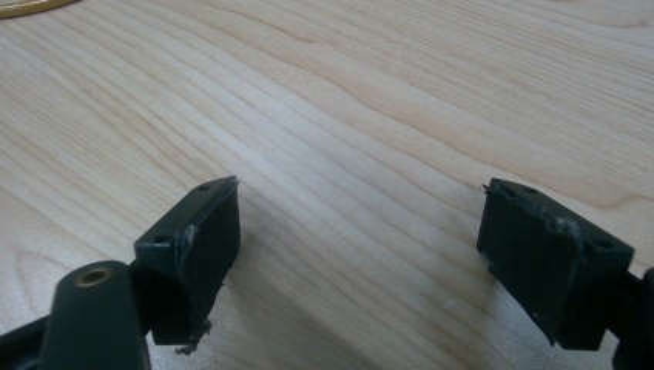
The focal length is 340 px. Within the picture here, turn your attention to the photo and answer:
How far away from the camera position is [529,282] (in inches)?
2.91

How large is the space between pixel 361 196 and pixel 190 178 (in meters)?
0.062

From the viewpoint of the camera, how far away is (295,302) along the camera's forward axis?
0.333 ft

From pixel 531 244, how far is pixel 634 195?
80mm

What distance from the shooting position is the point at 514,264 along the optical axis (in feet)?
0.258

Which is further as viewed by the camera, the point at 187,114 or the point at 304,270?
the point at 187,114

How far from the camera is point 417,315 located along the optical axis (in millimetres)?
100

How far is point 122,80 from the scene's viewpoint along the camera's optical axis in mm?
145

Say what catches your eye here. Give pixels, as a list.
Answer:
- gold stand (31, 5)

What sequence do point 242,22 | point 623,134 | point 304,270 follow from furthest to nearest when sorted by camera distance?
point 242,22 → point 623,134 → point 304,270

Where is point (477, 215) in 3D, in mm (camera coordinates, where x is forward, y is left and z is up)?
(115, -52, -10)

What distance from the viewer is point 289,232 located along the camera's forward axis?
0.112 metres

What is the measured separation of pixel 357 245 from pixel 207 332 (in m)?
0.052

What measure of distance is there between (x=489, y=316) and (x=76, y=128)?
16.5cm

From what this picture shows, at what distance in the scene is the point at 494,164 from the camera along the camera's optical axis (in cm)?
12.5

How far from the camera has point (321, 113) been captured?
0.447 feet

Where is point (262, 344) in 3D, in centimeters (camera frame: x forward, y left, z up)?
(9.6, 1.8, -4.6)

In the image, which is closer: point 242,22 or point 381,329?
point 381,329
